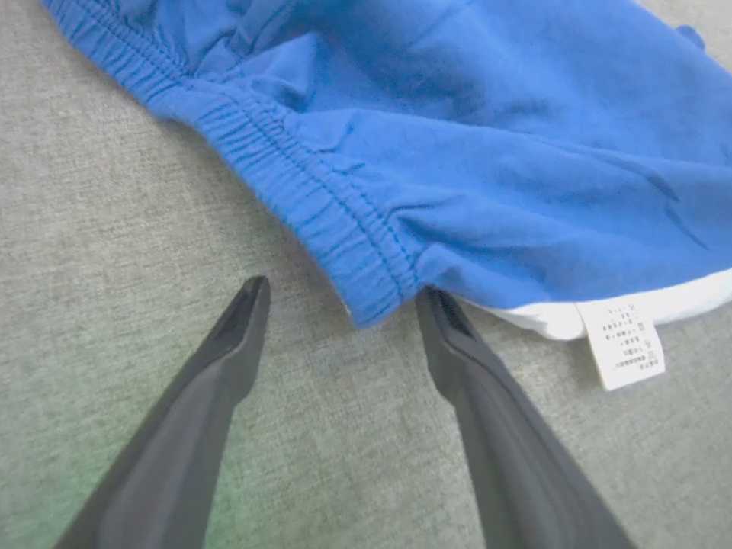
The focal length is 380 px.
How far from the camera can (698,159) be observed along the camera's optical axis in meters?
0.15

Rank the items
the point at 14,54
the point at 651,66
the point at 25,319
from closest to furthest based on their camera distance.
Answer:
the point at 25,319, the point at 14,54, the point at 651,66

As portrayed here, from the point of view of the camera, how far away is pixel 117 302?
0.304 ft

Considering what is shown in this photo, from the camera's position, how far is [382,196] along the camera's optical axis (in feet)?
0.32

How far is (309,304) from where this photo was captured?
0.356ft

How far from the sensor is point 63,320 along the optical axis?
87 millimetres

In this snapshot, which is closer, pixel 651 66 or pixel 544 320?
pixel 544 320

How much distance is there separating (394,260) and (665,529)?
130 mm

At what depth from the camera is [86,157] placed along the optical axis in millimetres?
103

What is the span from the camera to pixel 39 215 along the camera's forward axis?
93mm

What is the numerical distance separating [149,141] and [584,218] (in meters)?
0.14

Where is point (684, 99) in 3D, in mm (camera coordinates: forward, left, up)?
(153, -126, 69)

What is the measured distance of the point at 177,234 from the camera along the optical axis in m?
0.10

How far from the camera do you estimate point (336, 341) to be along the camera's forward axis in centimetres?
10.8

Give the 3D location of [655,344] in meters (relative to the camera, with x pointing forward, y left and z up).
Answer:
(0.128, -0.093, -0.022)

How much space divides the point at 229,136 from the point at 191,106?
18mm

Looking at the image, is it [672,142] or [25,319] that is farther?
[672,142]

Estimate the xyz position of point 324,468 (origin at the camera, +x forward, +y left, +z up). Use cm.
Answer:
(9.7, 1.1, -5.0)

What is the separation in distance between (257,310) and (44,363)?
2.14 inches

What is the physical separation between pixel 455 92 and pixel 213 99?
3.08 inches

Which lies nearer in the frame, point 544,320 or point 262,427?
point 262,427

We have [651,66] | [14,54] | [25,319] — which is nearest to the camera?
[25,319]

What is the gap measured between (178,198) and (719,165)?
202 millimetres
